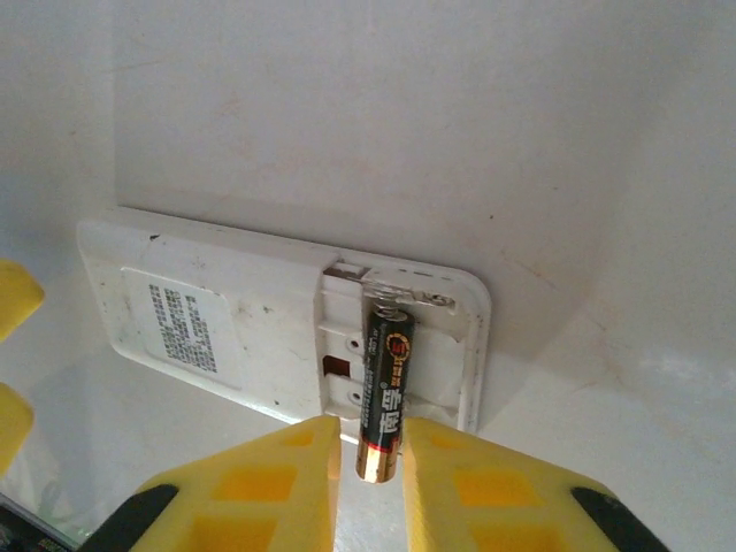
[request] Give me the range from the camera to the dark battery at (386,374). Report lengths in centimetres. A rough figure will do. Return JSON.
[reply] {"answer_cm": 10}
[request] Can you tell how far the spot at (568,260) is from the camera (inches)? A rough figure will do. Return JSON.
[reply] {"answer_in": 4}
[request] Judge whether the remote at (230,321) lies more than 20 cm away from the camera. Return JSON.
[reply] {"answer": false}
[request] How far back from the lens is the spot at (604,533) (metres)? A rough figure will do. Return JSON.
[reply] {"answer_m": 0.05}
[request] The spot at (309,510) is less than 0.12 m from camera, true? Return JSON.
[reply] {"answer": true}
